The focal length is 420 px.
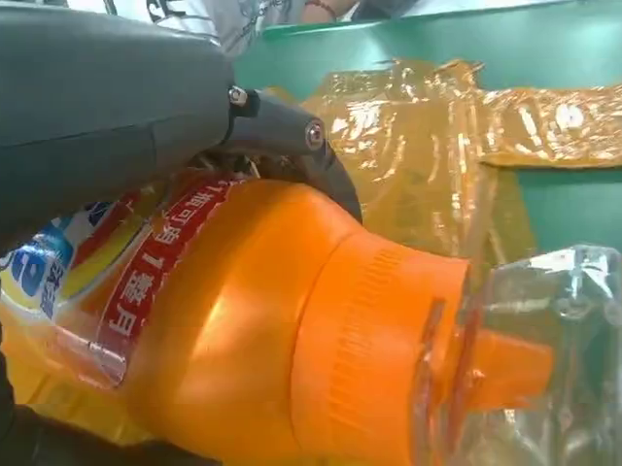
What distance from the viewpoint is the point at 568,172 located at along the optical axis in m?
0.235

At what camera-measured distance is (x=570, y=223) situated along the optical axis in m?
0.206

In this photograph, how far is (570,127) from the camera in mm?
263

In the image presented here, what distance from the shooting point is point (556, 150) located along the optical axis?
9.75 inches

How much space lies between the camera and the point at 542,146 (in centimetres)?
25.3
